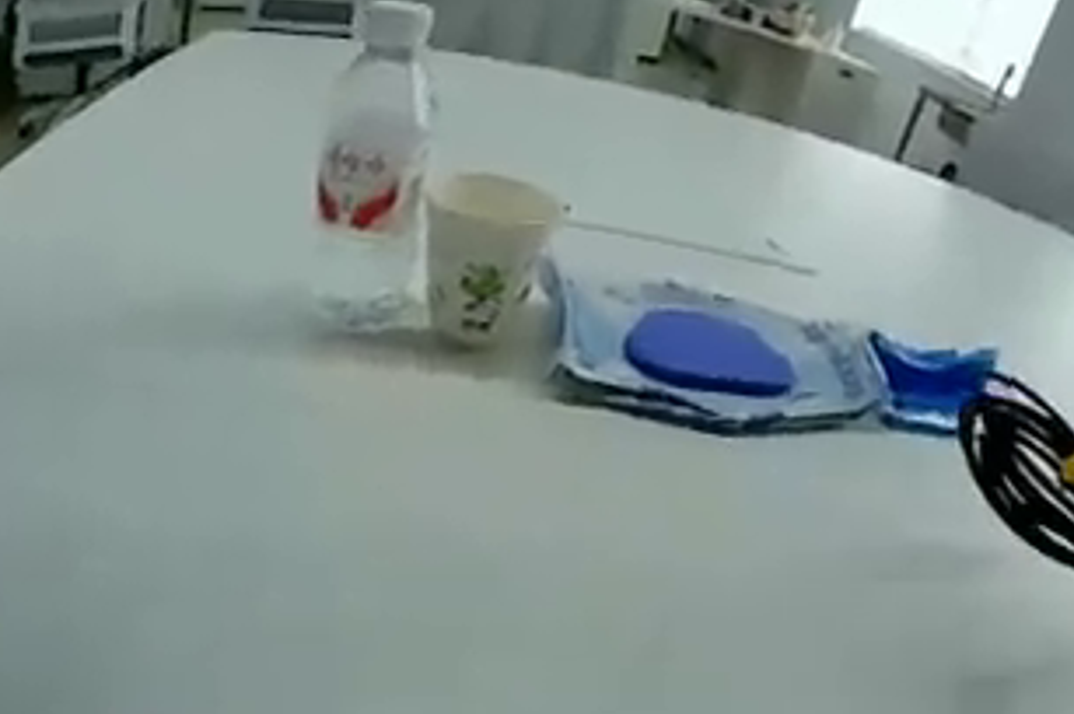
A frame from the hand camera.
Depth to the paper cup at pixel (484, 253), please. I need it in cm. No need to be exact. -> 36 cm
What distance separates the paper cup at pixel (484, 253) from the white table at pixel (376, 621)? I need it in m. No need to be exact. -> 0.19 m
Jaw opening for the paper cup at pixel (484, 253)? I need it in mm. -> 59 mm
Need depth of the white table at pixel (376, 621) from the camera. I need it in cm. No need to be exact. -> 25 cm
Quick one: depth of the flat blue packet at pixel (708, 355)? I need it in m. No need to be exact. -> 0.44 m
